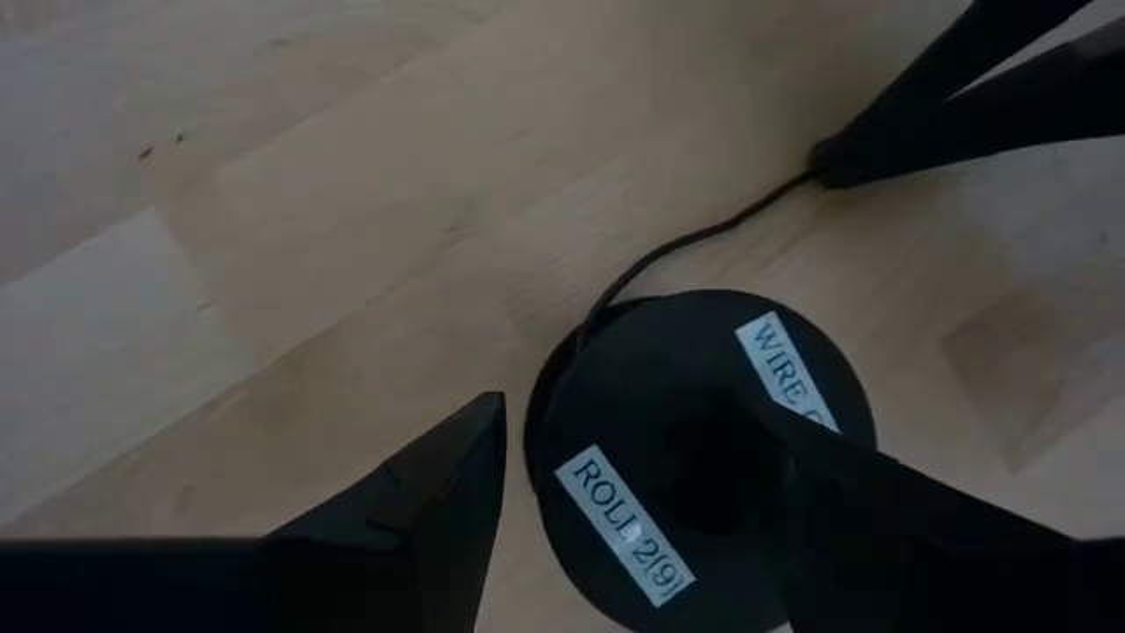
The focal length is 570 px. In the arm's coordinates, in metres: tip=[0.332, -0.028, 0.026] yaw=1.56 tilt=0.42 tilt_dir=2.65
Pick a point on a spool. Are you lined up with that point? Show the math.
Spool: at (704, 465)
Going straight down, the gripper lands at: (618, 421)
Error right in the picture ≈ 0.015 m
Error up in the picture ≈ -0.008 m
Picture right, in the arm's axes = (cos(yaw), sin(yaw)) = (cos(1.56), sin(1.56)) = (0.011, 1.000)
Picture up, in the arm's axes = (-sin(yaw), cos(yaw)) = (-1.000, 0.011)
Move = error right * picture right + error up * picture up = 0.015 * (0.011, 1.000) + (-0.008) * (-1.000, 0.011) = (0.008, 0.015) m
Target = tip + move = (0.332, -0.028) + (0.008, 0.015) = (0.340, -0.013) m
Distance to move = sqrt(0.008^2 + 0.015^2) = 0.017 m
Lined up (within 0.02 m)? 0.017 < 0.02, so yes
